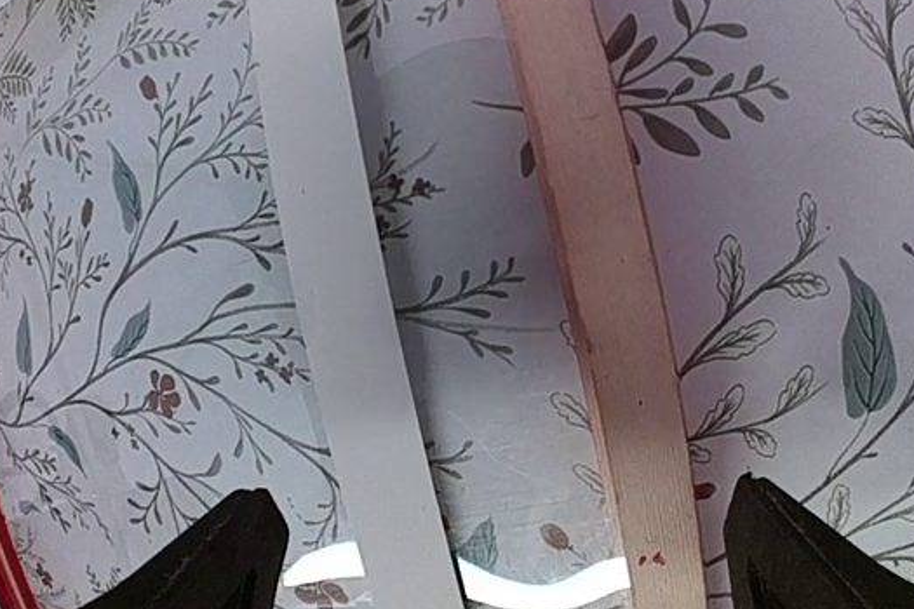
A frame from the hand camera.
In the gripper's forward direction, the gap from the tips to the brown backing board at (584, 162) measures 47 mm.
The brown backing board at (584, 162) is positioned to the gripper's right.
